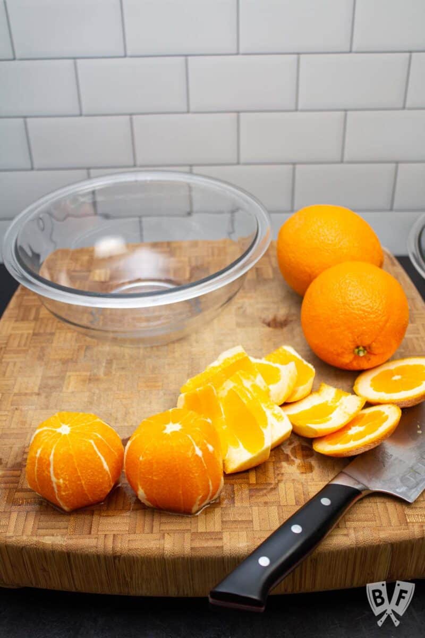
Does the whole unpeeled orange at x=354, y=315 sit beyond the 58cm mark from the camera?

Yes.

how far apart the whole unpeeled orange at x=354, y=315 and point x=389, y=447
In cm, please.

10.3cm.

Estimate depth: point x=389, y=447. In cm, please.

69.7cm.

